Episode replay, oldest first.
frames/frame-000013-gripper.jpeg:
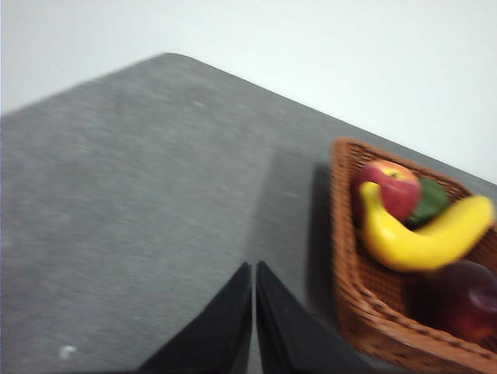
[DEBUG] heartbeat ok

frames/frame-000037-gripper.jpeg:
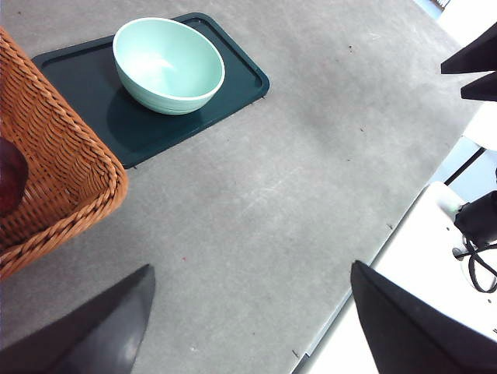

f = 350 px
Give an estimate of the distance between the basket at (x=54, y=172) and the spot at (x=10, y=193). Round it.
3 in
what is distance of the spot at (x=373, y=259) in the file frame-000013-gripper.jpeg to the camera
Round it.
14 in
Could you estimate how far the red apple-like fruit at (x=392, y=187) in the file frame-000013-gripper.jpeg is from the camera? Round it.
13 in
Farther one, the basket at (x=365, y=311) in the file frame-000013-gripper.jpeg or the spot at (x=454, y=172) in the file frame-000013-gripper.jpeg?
the spot at (x=454, y=172) in the file frame-000013-gripper.jpeg
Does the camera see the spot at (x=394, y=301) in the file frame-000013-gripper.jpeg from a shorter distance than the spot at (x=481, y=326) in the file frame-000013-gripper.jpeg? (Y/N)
N
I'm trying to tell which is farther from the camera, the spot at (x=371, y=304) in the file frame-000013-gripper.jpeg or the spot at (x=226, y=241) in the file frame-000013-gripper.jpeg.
the spot at (x=226, y=241) in the file frame-000013-gripper.jpeg
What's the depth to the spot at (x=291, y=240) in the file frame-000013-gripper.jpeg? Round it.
14 in
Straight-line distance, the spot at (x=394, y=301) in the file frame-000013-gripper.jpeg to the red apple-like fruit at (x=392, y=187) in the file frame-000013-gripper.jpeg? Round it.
4 in
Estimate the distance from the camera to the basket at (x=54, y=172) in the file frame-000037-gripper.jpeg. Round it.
13 in
